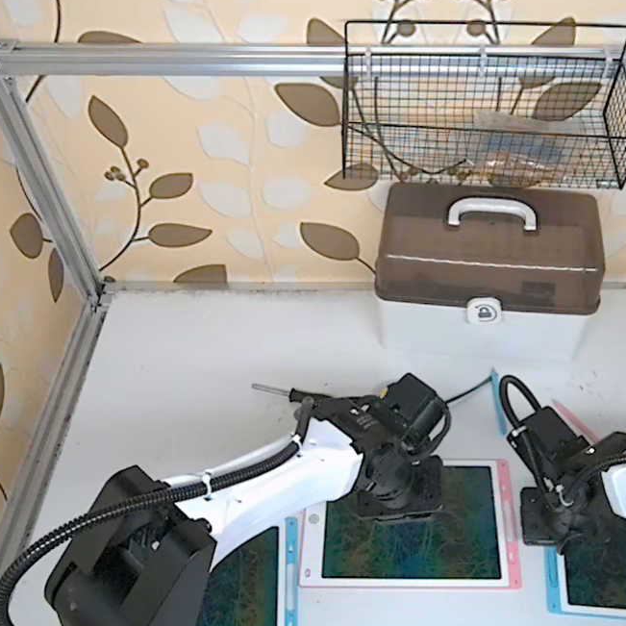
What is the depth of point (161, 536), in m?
0.51
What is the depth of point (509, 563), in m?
0.92
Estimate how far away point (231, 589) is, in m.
0.90
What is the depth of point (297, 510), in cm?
58.6
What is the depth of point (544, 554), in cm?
92.9
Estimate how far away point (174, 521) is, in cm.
50.3
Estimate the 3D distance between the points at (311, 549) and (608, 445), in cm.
41.8
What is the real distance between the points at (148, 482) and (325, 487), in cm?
15.4
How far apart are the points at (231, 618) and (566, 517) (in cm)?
42.7
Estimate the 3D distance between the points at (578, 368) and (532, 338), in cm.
10.5
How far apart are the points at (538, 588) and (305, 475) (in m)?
0.46
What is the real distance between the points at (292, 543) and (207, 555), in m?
0.48
